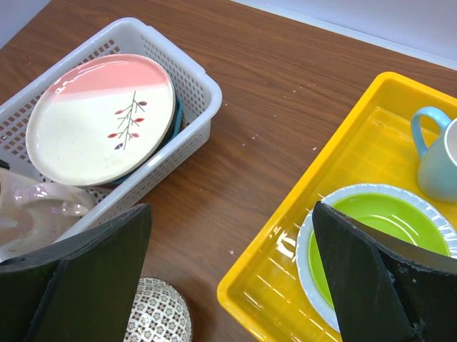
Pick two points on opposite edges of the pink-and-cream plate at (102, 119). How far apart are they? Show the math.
Actual span ≈ 20.7 cm
Edges: (34, 165), (168, 76)
Span in pixels = √((168 - 34)² + (165 - 76)²) = 161 px
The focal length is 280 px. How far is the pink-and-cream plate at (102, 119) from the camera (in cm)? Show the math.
Distance from the camera = focal length · actual span / span in pixels = 280 · 20.7 / 161 = 36.0 cm
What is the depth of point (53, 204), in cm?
31.8
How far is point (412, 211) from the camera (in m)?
0.33
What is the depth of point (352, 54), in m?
0.47
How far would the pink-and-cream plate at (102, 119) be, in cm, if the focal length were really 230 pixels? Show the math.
Distance from the camera = focal length · actual span / span in pixels = 230 · 20.7 / 161 = 29.6 cm
